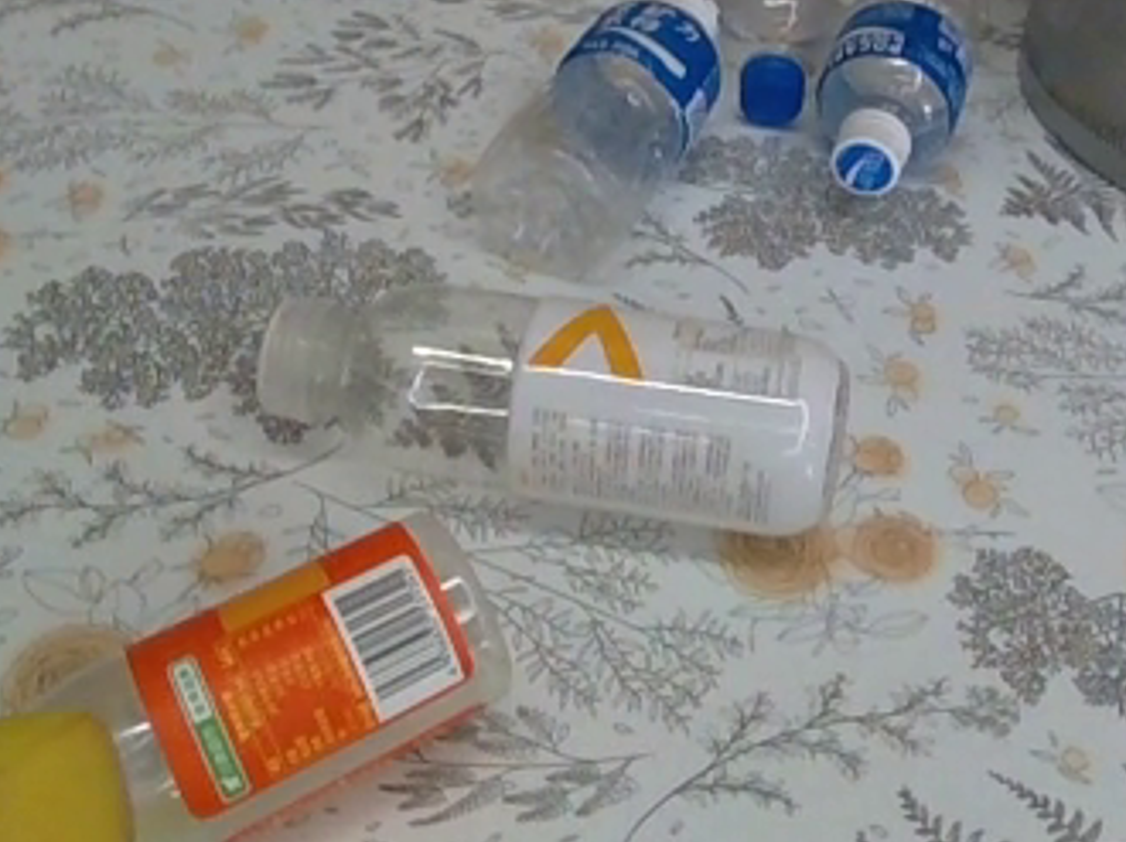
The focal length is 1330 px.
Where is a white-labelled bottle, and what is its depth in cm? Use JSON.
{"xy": [592, 403], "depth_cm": 40.9}
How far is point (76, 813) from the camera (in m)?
0.09
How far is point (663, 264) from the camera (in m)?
0.54
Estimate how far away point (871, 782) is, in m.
0.39
